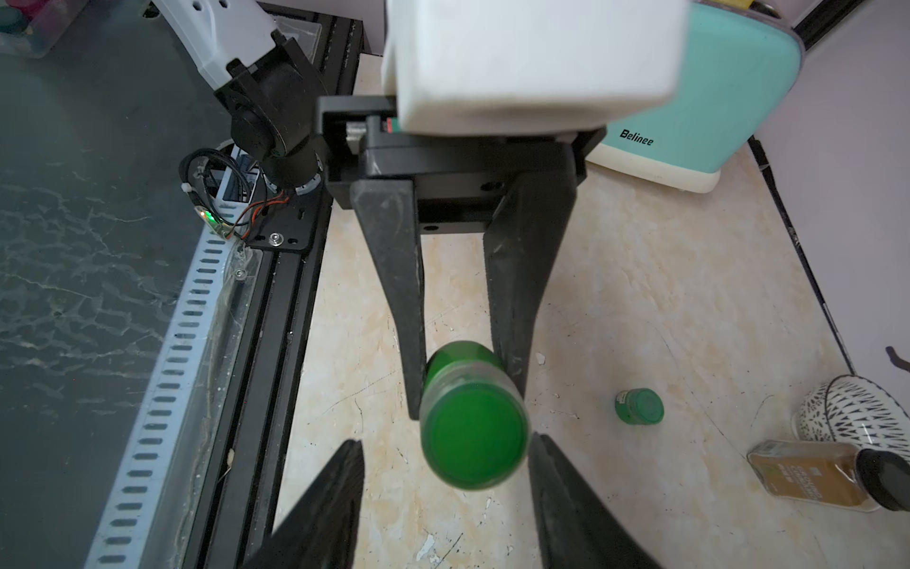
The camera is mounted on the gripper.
Query: Shifting my gaze from the green jar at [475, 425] to the lid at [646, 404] in this shot, do my eyes move left or right?
Result: Right.
Query: Scanning the image right to left, which of the lid or the green jar would the arm reach last?
Result: The green jar.
Query: If a depth cutoff kept only the closer of the green jar and the lid, would the green jar be kept?
Result: Yes.
Query: If a sonar at the camera pinged, whose echo would come back last, the lid or the green jar?
Result: The lid.
